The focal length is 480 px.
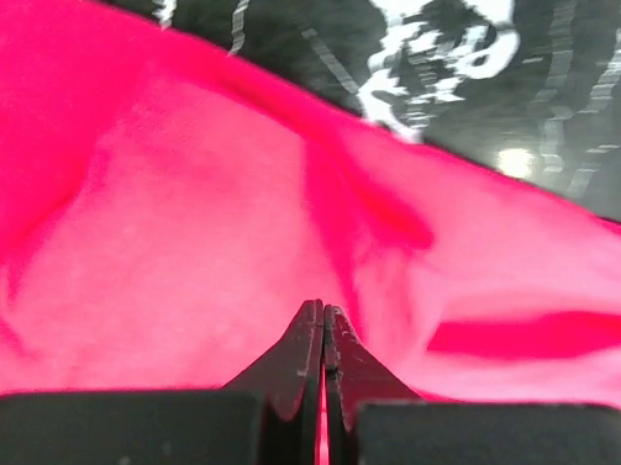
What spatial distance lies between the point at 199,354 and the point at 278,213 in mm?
75

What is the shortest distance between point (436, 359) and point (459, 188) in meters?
0.080

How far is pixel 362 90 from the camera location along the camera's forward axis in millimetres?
191

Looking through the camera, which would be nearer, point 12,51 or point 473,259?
point 12,51

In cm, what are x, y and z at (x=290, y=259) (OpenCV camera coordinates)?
(-0.8, 1.2, 21.0)

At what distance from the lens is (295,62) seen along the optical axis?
186mm

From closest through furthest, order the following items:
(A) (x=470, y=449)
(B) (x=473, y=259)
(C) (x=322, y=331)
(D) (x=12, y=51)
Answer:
1. (A) (x=470, y=449)
2. (C) (x=322, y=331)
3. (D) (x=12, y=51)
4. (B) (x=473, y=259)

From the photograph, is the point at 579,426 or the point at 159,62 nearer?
the point at 579,426

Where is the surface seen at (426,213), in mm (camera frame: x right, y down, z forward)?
(50, -8, 204)

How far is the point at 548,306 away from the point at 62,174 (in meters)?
0.220

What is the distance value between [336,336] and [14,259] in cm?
15.5

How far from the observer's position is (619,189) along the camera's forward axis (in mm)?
214

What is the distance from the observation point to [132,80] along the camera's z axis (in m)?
0.183

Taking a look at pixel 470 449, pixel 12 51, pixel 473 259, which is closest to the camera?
pixel 470 449

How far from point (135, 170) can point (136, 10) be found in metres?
0.057

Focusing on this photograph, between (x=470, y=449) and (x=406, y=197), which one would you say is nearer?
(x=470, y=449)

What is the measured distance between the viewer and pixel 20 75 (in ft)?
0.593

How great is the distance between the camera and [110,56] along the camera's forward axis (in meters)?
0.181

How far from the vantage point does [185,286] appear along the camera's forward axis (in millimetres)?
212

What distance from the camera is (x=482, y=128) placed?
200mm

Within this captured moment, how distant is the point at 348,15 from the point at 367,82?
2.5 centimetres

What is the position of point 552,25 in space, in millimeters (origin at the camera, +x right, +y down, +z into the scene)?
(95, -81, 187)

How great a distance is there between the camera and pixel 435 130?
0.198m
